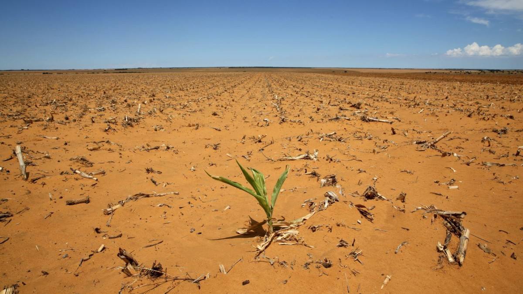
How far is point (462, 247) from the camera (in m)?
2.629
